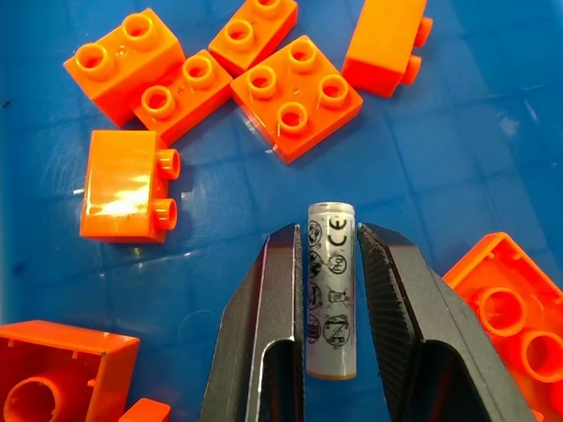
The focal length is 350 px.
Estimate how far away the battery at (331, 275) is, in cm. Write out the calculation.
True size ≈ 5.1 cm
Edge pixels: (331, 202), (331, 379)
Size in pixels = 379 - 202 = 177 px
Depth = focal length · true size / size in pixels = 350 · 5.1 / 177 = 10.1 cm
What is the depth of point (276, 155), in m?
0.13
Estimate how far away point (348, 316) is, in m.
0.10
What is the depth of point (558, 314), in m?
0.11
